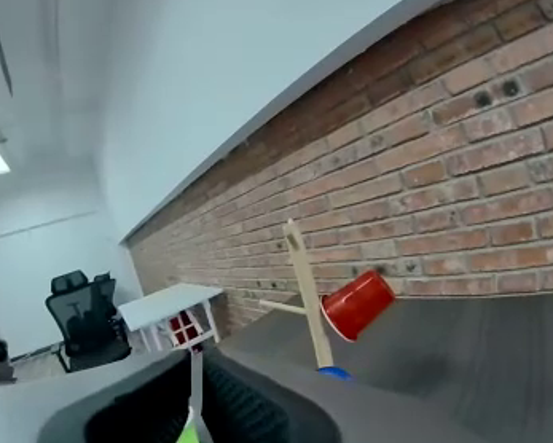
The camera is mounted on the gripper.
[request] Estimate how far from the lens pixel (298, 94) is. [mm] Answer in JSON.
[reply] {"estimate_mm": 737}
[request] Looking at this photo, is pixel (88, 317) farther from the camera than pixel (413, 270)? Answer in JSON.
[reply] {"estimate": true}
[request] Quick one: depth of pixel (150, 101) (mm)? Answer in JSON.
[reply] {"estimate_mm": 1273}
